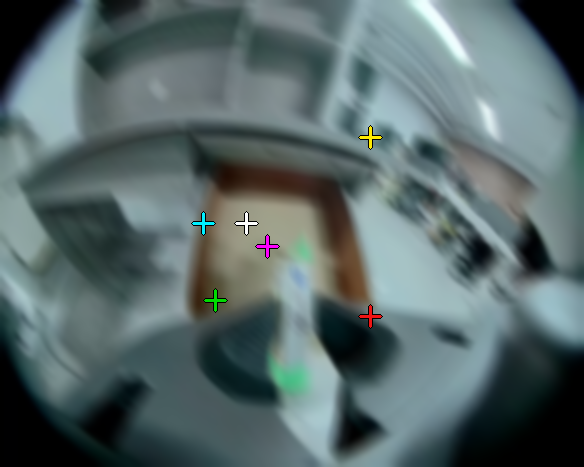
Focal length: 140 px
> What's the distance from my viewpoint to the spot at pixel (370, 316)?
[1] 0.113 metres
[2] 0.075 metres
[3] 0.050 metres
3
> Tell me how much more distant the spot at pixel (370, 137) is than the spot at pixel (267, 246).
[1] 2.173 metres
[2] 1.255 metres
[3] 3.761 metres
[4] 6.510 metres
1
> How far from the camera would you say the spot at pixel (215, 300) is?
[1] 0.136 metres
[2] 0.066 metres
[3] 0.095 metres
1
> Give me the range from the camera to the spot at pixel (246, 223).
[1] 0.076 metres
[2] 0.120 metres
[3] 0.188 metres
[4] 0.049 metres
3
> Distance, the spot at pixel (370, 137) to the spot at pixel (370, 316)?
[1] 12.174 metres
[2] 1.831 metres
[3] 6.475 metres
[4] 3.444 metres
4
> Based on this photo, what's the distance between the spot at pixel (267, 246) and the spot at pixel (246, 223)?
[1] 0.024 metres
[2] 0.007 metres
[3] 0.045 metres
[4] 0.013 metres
3
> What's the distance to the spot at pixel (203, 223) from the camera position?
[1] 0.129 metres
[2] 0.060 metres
1
